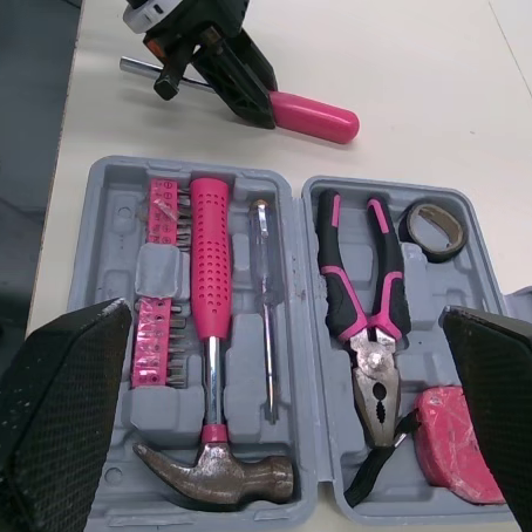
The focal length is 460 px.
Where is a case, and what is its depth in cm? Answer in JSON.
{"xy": [318, 430], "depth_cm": 22.5}
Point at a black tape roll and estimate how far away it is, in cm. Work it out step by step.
Pixel: (430, 211)
Endpoints: (405, 210), (459, 252)
Span in pixels = √((459 − 405)² + (252 − 210)²) = 68 px
Physical span ≈ 4.3 cm
Distance = focal length × physical span / span in pixels = 460 × 4.3 / 68 = 29.1 cm
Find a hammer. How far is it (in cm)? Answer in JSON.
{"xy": [219, 481], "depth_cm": 20.7}
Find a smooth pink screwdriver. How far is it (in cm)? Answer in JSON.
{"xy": [299, 114], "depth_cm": 32.9}
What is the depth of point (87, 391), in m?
0.075
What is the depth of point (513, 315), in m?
0.270
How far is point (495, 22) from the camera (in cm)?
47.2
